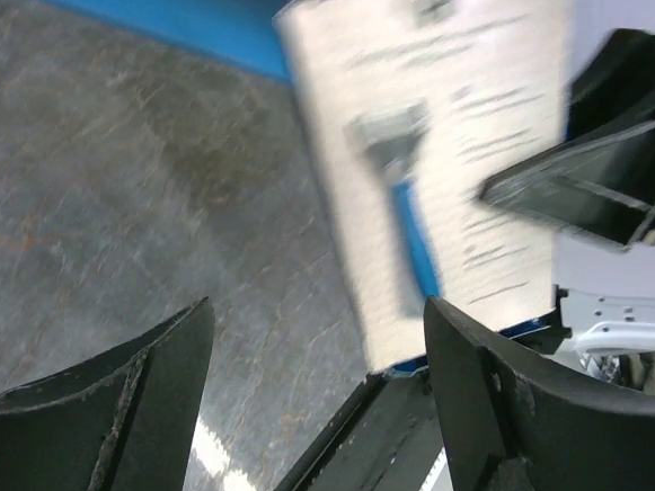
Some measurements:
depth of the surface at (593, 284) 31.1 inches
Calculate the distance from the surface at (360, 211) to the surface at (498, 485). 5.4 inches
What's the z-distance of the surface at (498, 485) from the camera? 3.4 inches
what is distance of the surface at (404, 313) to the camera 9.3 inches
